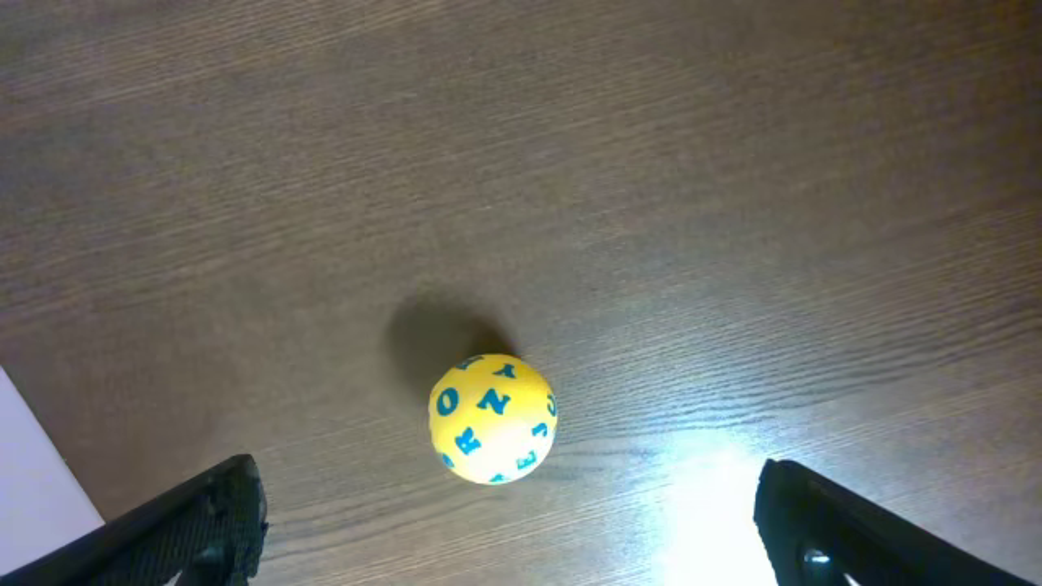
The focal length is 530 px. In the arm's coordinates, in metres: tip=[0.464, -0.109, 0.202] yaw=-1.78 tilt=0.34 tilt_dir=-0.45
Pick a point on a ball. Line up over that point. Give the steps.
Ball: at (494, 404)
Where the gripper would land: (486, 315)
Offset right in the image: about 0.002 m
Offset up in the image: about -0.033 m
Image right, in the arm's axes = (cos(yaw), sin(yaw)) = (cos(-1.78), sin(-1.78)) = (-0.208, -0.978)
Image up, in the arm's axes = (-sin(yaw), cos(yaw)) = (0.978, -0.208)
Move = offset right * image right + offset up * image up = 0.002 * (-0.208, -0.978) + (-0.033) * (0.978, -0.208) = (-0.033, 0.005) m
New position = tip + move = (0.464, -0.109) + (-0.033, 0.005) = (0.431, -0.104) m
Length of the move = sqrt((-0.033)^2 + 0.005^2) = 0.033 m
Lined up to begin with (within 0.02 m)? 0.033 >= 0.02, so no
